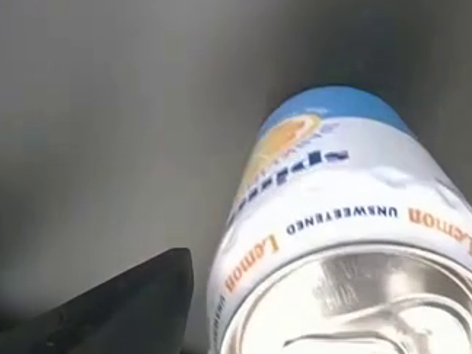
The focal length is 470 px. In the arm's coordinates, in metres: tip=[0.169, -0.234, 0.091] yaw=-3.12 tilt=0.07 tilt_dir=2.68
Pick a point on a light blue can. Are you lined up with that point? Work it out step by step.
Light blue can: at (338, 284)
Going straight down, the gripper lands at: (350, 270)
Gap right in the picture ≈ -0.006 m
Gap up in the picture ≈ 0.009 m (measured parallel to the ground, though from here the point appears below the landing spot)
Picture right, in the arm's axes = (cos(yaw), sin(yaw)) = (cos(-3.12), sin(-3.12)) = (-1.000, -0.022)
Picture up, in the arm's axes = (-sin(yaw), cos(yaw)) = (0.022, -1.000)
Move = gap right × picture right + gap up × picture up = -0.006 × (-1.000, -0.022) + 0.009 × (0.022, -1.000) = (0.006, -0.009) m
Target = tip + move = (0.169, -0.234) + (0.006, -0.009) = (0.175, -0.243) m
Length of the move = √(0.006² + (-0.009)²) = 0.011 m
Lined up (within 0.02 m)? 0.011 < 0.02, so yes
